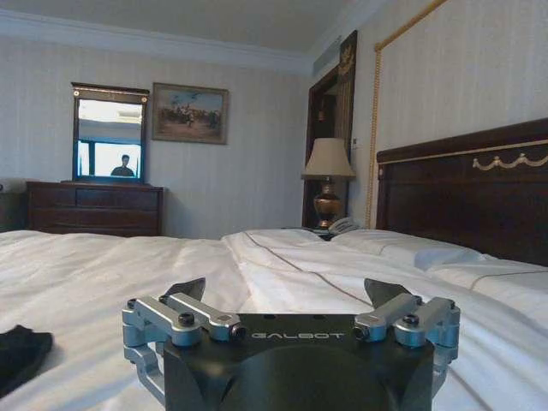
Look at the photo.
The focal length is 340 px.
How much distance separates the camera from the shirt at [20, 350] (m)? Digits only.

0.51

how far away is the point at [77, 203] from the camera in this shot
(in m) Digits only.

3.00

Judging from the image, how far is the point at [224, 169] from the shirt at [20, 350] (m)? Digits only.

3.30

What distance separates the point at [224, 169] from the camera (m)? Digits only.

3.75

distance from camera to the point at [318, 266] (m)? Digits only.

0.82

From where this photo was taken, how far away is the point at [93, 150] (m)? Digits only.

3.41

